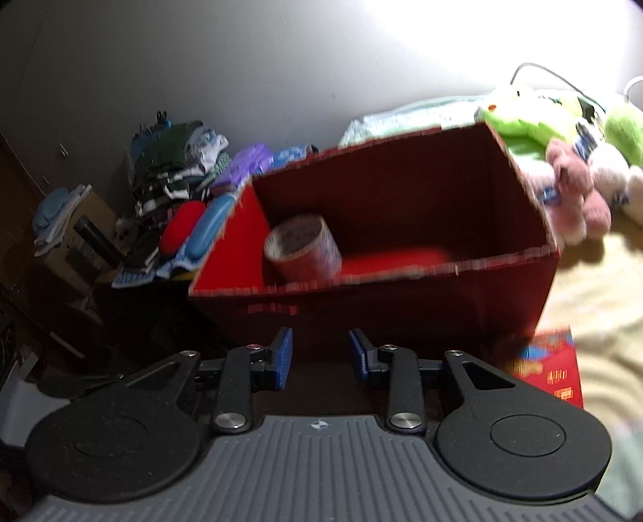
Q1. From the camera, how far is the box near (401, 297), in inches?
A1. 7.4

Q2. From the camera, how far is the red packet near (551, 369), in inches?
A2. 6.3

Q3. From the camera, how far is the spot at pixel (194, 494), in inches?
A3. 1.3

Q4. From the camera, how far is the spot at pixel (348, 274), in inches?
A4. 14.4

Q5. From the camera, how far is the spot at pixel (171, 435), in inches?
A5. 1.8

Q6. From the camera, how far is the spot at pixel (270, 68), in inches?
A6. 26.0

